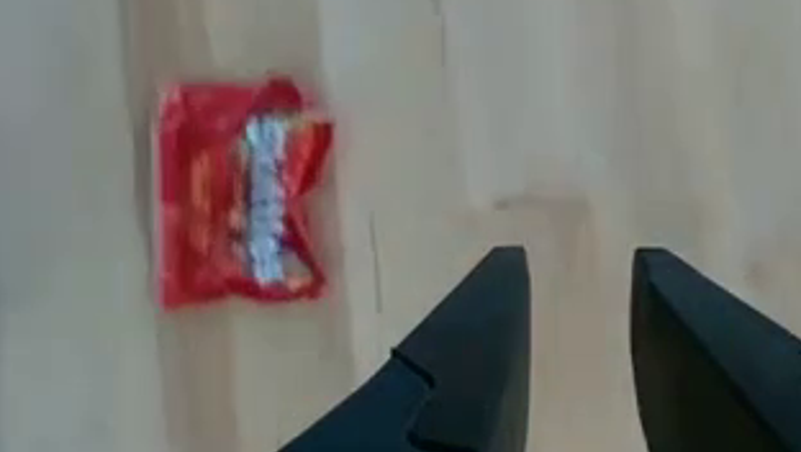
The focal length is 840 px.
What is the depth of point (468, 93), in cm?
30.3
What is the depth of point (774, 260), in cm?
28.7
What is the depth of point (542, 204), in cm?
29.6
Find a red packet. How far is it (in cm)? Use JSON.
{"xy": [242, 134], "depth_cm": 29.6}
